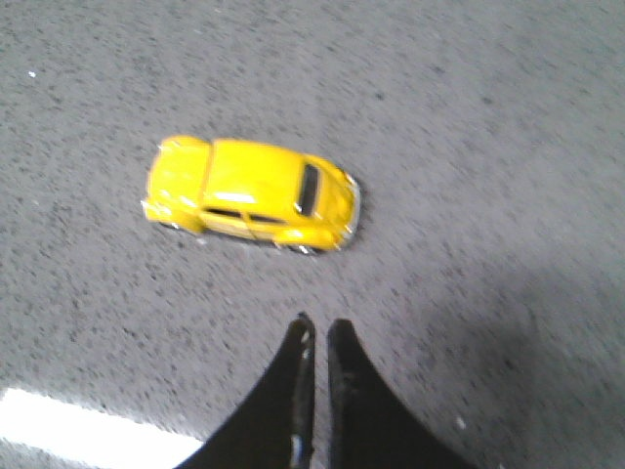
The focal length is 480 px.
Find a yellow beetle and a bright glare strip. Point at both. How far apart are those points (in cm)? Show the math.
Yellow beetle: at (253, 192), depth ≈ 22.3 cm
Bright glare strip: at (79, 419), depth ≈ 23.1 cm
Difference in the image plane ≈ 13.7 cm
Depth difference = 23.1 - 22.3 = 0.8 cm
Straight-line distance = sqrt(difference in the image plane^2 + depth difference^2) = sqrt(13.7^2 + 0.8^2) = 13.7 cm
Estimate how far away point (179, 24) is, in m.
0.31
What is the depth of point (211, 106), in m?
0.28
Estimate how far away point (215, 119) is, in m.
0.28
